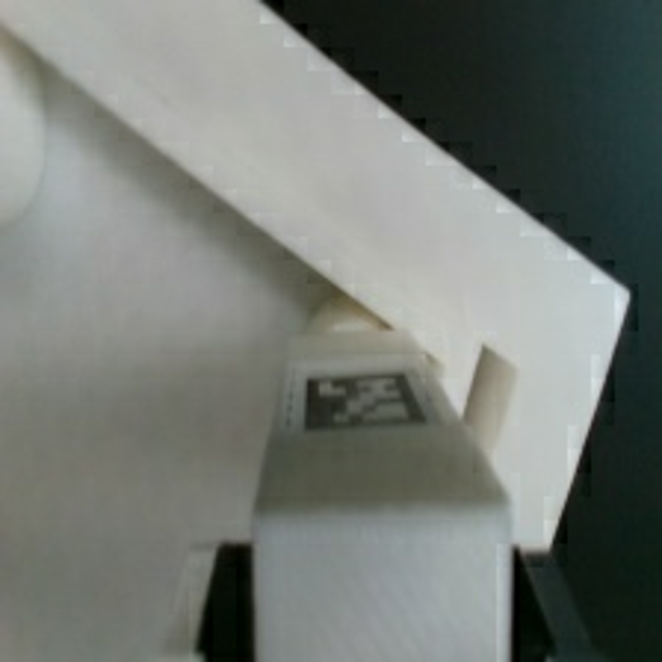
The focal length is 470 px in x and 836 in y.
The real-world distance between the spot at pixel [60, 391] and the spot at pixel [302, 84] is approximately 0.10 meters.
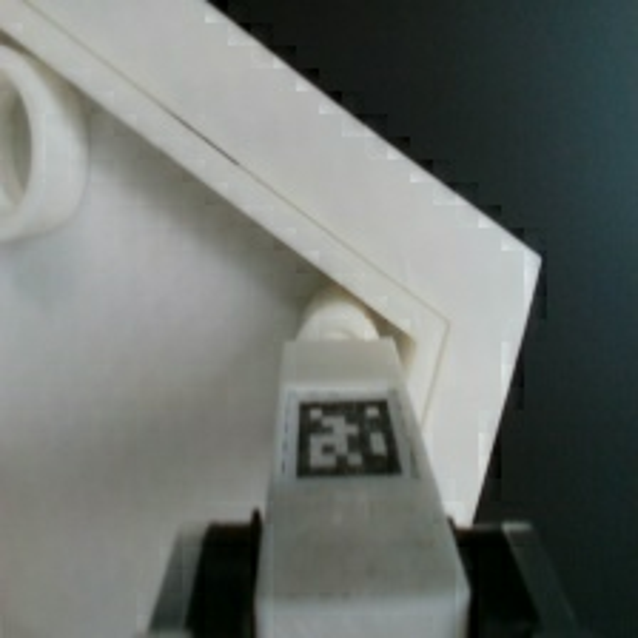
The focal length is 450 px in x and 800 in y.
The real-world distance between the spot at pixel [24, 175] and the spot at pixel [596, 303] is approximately 0.20 meters.
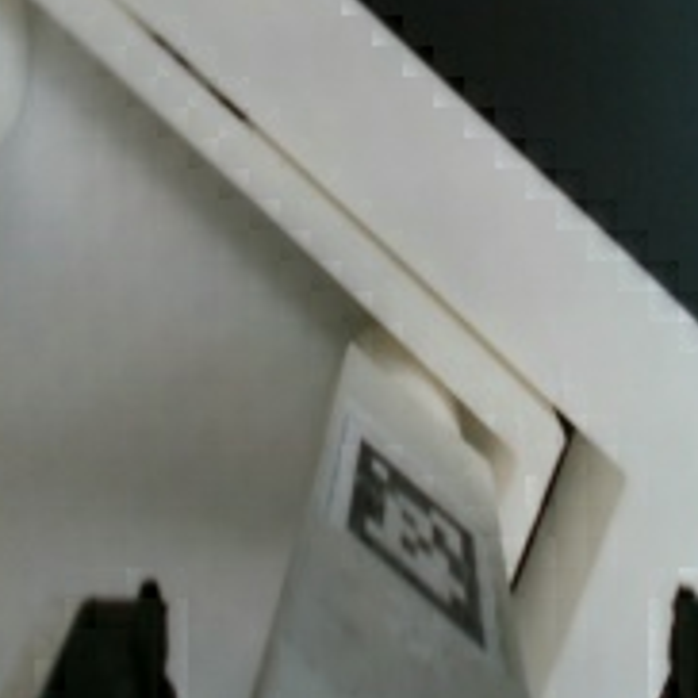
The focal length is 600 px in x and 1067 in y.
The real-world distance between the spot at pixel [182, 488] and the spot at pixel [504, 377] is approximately 0.08 meters.
